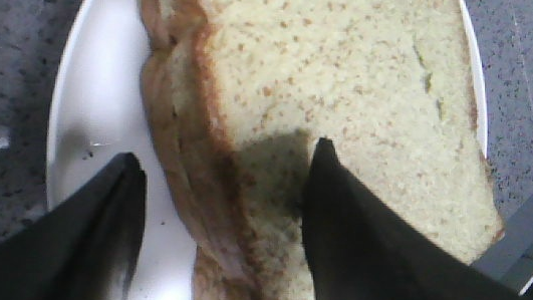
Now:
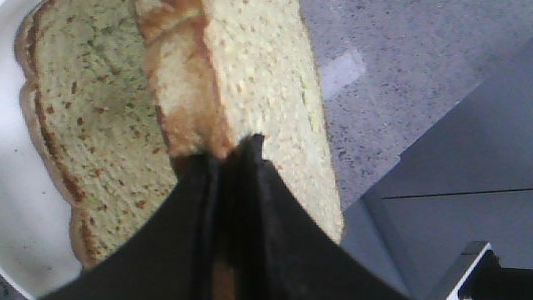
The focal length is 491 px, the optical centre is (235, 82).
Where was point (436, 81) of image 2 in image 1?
out of view
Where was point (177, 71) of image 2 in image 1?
moved
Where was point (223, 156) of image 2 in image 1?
moved
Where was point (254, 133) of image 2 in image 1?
moved
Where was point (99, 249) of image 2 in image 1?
out of view
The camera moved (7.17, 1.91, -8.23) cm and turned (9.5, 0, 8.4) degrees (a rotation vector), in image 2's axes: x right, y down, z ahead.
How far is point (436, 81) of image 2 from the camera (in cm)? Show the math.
In image 1: out of view, so can't triangulate
Estimated depth: about 41.0 cm
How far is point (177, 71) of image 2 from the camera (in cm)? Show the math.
In image 1: it moved, so can't triangulate
Estimated depth: about 12.1 cm
